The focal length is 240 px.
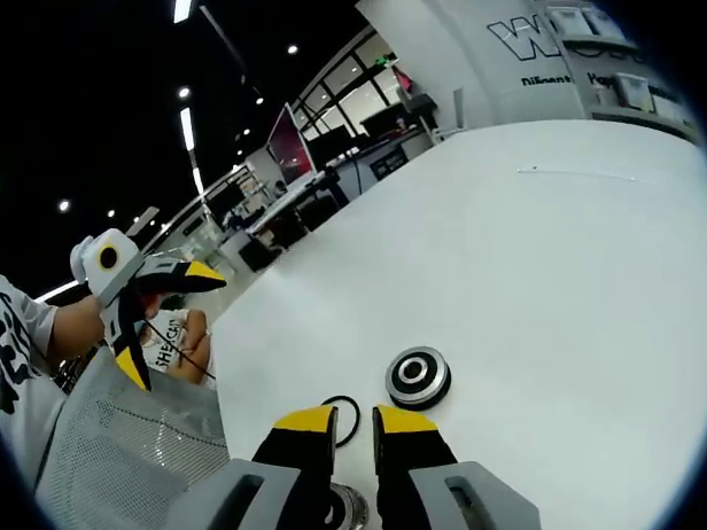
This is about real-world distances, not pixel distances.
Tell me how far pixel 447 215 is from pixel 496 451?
311mm

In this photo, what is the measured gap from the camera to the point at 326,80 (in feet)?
10.592

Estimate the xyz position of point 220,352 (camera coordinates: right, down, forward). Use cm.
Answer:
(-23.2, 14.8, 35.7)

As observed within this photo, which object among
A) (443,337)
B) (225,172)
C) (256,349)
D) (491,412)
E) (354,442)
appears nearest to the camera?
(491,412)

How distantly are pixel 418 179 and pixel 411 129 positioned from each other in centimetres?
191.0

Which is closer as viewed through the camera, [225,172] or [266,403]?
[266,403]

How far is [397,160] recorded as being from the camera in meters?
1.989

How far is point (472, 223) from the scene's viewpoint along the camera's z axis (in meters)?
0.283

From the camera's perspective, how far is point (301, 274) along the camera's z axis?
43.7 cm

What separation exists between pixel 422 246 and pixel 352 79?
3891 millimetres

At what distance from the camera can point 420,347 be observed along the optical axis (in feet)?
0.511

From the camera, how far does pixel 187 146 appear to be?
2451mm

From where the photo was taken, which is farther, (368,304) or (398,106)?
(398,106)

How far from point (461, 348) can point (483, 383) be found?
35mm

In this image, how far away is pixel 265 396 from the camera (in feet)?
0.709

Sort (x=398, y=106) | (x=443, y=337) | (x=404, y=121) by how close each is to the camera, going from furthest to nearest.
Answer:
(x=398, y=106)
(x=404, y=121)
(x=443, y=337)

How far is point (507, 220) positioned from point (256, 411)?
0.356 m

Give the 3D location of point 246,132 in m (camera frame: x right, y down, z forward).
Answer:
(-2.016, -2.573, 3.807)

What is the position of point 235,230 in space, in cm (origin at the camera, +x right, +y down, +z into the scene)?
(-184.7, -58.3, 349.1)

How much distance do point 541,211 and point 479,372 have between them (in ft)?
0.717

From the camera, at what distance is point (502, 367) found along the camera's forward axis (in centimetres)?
12.6

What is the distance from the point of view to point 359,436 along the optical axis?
0.137 metres
